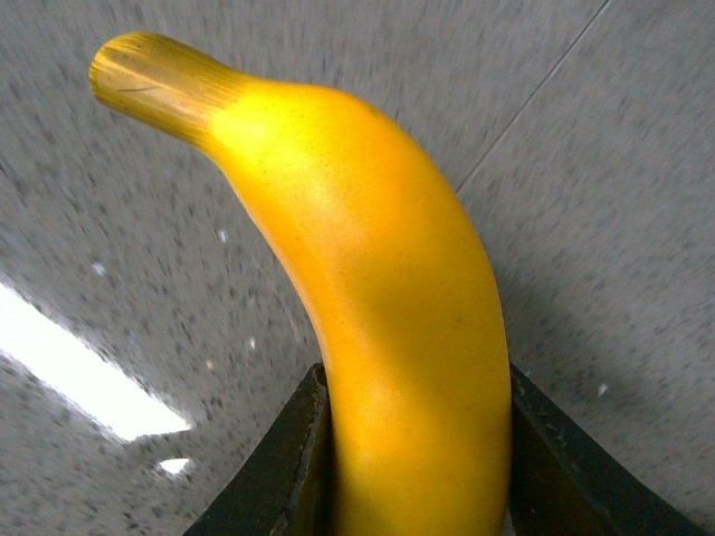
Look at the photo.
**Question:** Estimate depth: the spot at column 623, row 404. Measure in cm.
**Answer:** 16.1 cm.

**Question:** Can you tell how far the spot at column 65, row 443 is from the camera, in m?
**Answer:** 0.127 m.

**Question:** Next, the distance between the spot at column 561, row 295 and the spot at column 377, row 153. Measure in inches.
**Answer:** 4.5 in.

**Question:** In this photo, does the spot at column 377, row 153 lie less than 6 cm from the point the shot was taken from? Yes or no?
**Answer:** No.

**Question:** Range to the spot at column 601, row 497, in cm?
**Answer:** 6.1 cm.

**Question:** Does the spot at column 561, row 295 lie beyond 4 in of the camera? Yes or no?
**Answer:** Yes.

